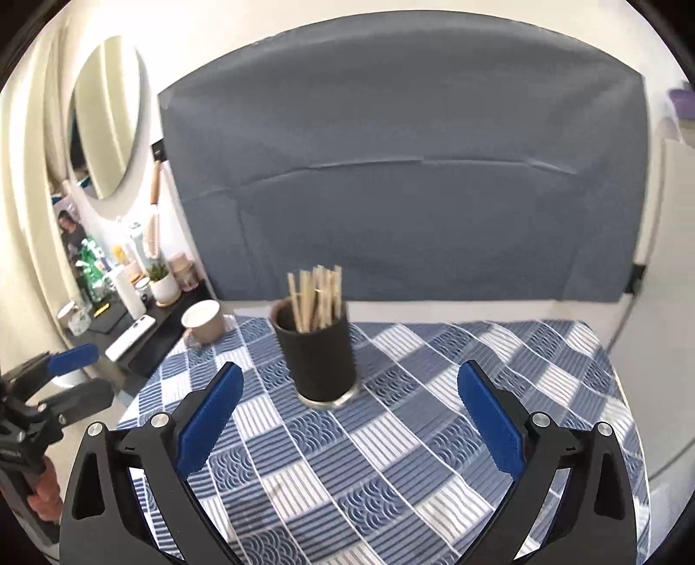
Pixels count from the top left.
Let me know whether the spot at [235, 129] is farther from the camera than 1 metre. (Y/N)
N

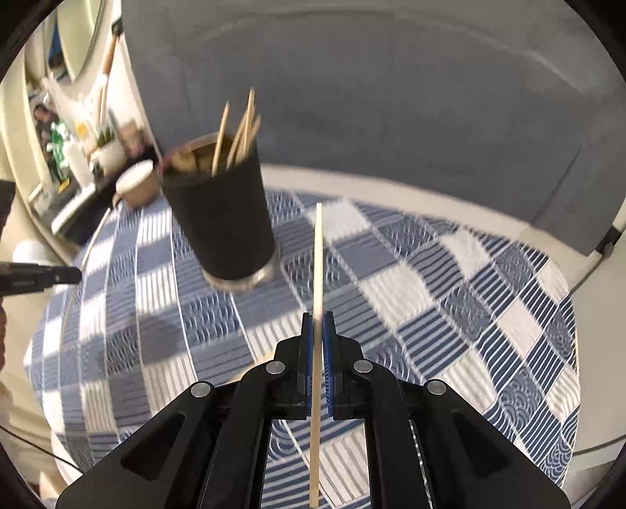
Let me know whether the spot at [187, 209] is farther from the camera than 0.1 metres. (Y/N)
Y

